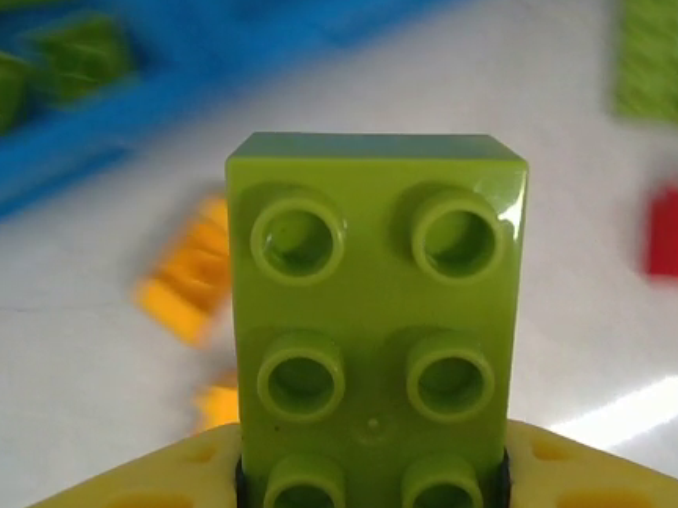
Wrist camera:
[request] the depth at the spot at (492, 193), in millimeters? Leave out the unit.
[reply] 65
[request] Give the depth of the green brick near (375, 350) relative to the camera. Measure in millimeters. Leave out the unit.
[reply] 70
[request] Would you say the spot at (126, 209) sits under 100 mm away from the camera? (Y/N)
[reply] N
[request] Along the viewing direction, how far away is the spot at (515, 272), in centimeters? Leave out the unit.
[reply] 6.8
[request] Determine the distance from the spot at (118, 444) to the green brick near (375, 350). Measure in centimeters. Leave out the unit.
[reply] 23.1
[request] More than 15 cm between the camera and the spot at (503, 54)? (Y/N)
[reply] Y
